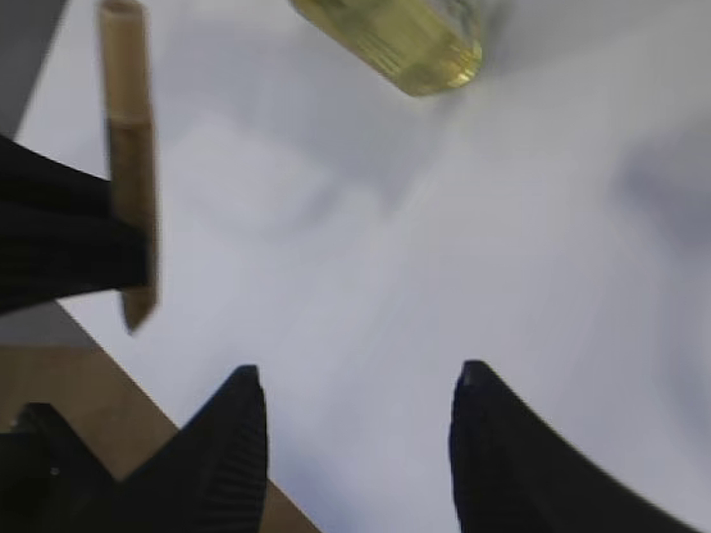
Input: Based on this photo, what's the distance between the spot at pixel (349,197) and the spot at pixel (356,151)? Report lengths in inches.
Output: 1.3
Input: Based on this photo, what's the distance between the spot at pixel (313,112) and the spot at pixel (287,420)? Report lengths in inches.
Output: 9.0
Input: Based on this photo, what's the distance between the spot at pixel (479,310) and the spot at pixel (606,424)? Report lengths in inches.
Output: 3.6
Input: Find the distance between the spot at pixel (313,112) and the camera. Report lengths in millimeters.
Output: 473
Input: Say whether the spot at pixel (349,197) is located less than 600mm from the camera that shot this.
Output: Yes
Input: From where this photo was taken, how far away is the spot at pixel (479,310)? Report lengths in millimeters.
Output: 379
